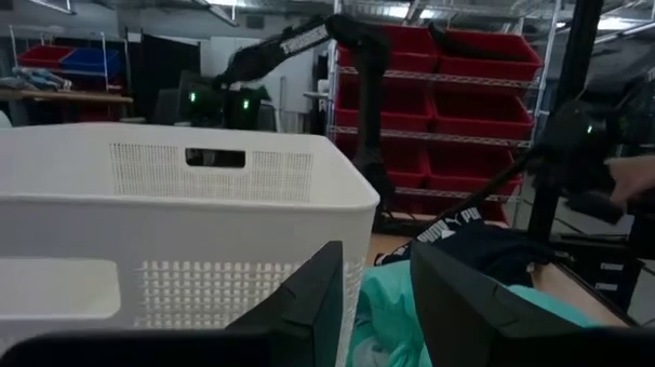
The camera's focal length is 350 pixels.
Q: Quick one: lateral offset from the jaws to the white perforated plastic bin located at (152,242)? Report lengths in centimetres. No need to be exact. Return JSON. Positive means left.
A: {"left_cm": 9}
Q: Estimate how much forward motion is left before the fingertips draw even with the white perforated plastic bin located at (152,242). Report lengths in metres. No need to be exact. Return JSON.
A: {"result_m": 0.03}
